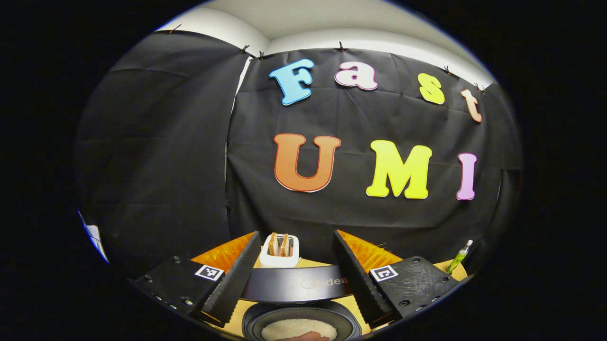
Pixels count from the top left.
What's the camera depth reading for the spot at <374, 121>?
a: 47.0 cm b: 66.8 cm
b
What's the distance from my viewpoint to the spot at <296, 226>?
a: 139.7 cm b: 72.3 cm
b
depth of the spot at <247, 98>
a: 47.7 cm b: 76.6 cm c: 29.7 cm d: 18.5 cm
b
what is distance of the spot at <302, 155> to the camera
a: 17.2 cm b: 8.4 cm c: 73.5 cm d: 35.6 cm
c
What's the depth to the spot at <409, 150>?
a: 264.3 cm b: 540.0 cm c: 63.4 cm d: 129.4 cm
c
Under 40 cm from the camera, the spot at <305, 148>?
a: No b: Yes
a
